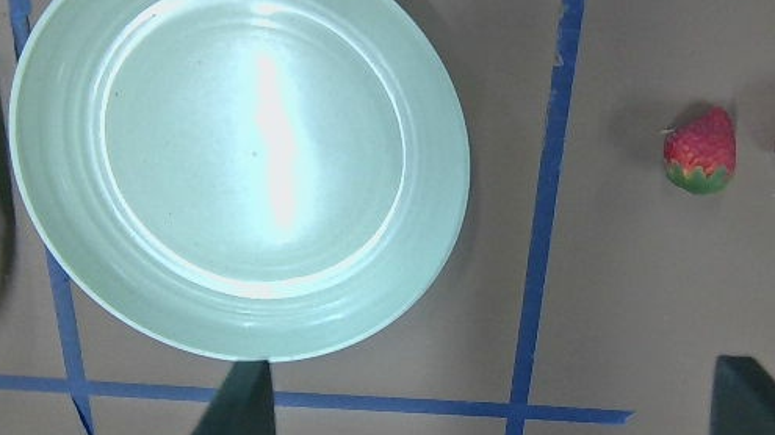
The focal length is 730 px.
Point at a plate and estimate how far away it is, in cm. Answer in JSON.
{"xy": [240, 136], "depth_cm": 33.0}
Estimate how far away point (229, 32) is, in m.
0.311
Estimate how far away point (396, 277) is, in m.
0.344
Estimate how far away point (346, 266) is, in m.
0.351
